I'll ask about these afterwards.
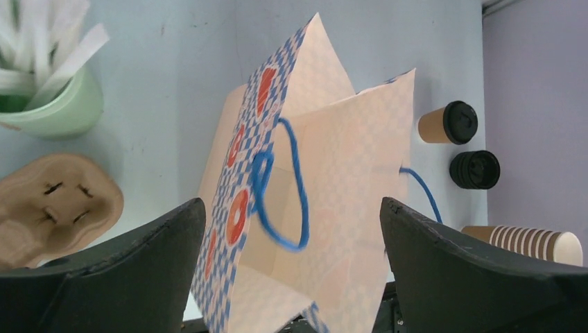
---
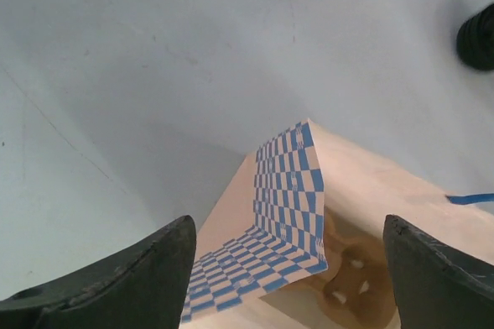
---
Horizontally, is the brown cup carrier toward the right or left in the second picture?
right
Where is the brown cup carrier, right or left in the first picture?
left
